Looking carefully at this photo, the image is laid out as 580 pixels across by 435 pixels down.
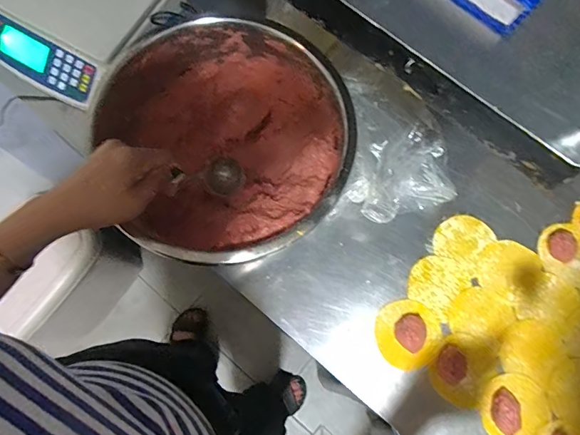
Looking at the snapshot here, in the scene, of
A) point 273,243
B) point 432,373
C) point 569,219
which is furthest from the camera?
point 569,219

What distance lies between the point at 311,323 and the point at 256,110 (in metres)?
0.278

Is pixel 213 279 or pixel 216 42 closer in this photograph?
pixel 216 42

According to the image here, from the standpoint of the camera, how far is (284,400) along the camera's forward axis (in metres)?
1.175

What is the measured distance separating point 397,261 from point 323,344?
141 mm

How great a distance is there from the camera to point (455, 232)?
53.3cm

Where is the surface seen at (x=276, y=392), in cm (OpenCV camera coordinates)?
(-4.1, 51.3, 118.7)

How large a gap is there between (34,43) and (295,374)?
1.062m

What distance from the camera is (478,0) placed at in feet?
0.885

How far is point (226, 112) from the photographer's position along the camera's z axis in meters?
0.528

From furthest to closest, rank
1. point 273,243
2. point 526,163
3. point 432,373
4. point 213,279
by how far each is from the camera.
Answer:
point 213,279, point 432,373, point 273,243, point 526,163

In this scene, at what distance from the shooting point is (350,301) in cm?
51.2

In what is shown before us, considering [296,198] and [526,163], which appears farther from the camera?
[296,198]

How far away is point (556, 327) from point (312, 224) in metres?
0.348

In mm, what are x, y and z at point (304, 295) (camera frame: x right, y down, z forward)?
(18, 99, 513)

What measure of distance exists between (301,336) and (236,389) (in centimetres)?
79.1

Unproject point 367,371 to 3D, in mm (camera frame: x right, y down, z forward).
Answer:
(94, 188, 494)

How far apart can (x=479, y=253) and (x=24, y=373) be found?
0.500 meters

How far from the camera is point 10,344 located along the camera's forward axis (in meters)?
0.225

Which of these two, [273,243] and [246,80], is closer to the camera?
[273,243]

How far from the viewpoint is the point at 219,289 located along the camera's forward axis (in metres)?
1.349

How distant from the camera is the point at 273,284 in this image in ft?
1.686

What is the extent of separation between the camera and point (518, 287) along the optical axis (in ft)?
1.697
